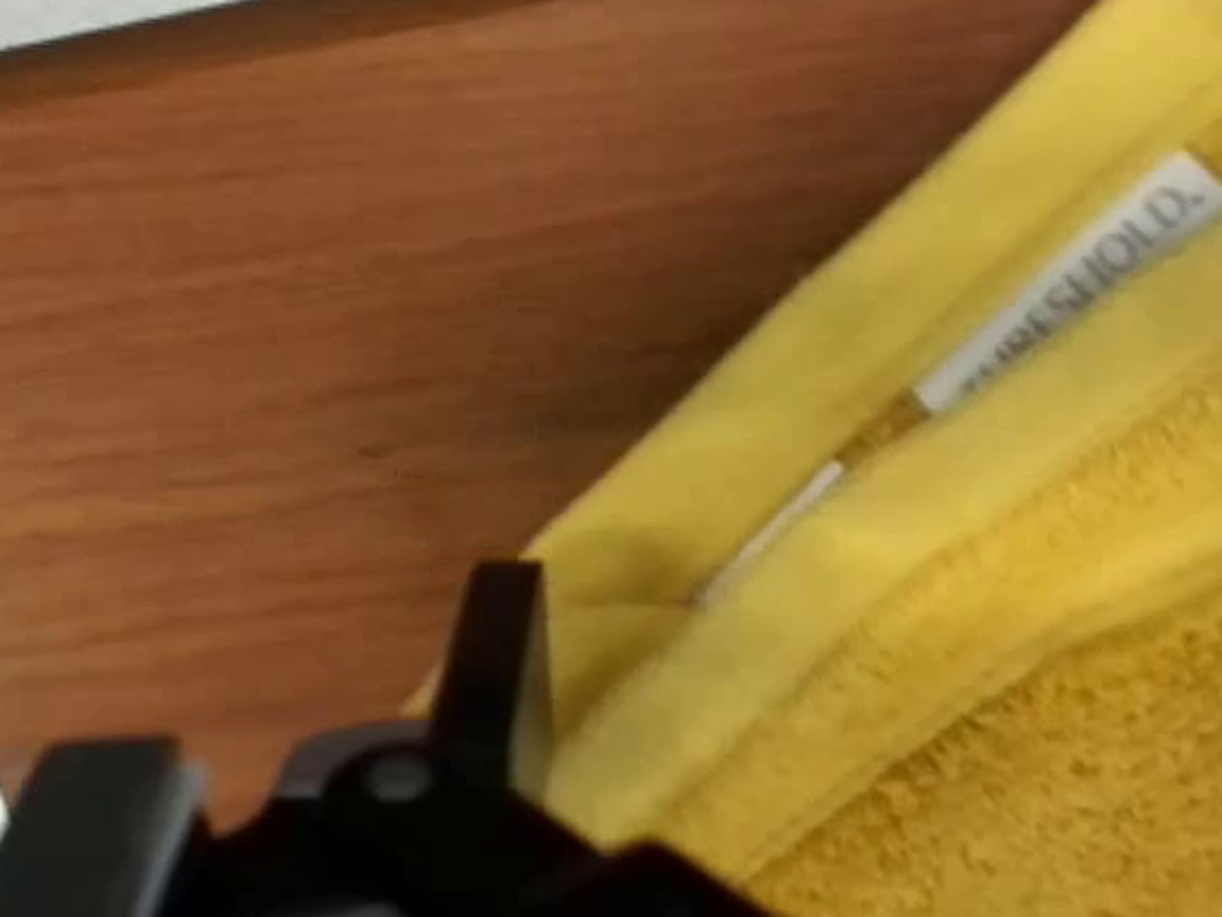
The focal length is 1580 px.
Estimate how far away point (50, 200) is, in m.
0.21
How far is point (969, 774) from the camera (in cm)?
19.5
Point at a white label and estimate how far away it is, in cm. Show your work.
Location: (1180, 198)
Edge pixels: (927, 411), (1209, 173)
Apparent size = √((1209 - 927)² + (411 - 173)²) = 369 px
Real size ≈ 4.0 cm
Depth = focal length · real size / apparent size = 1580 · 4.0 / 369 = 17.1 cm
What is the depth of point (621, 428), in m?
0.21
